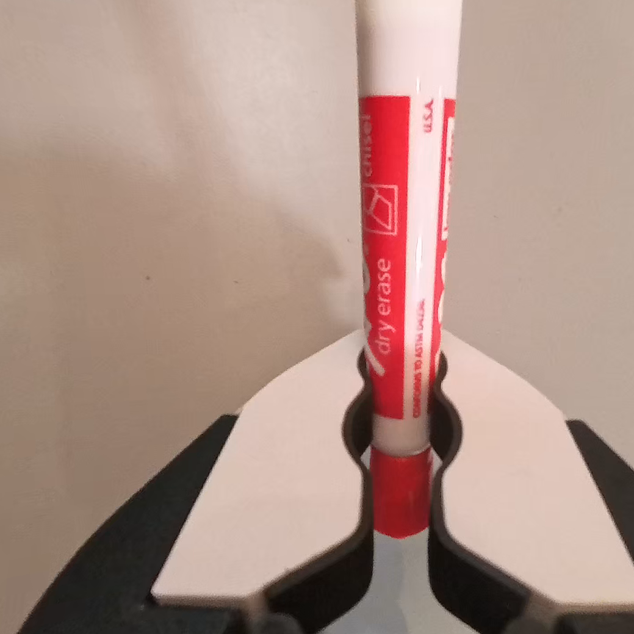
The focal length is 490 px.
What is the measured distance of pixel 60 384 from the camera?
0.561ft

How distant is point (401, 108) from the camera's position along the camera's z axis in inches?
3.39

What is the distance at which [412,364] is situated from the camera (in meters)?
0.103

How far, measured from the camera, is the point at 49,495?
0.161 meters

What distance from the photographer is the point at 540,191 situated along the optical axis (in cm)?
19.6

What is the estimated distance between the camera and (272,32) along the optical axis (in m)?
0.212

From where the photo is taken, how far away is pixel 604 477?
2.90 inches

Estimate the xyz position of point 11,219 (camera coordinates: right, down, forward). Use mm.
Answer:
(-95, -30, 187)

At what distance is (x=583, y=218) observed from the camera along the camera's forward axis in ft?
0.635

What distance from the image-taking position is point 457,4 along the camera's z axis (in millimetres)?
83
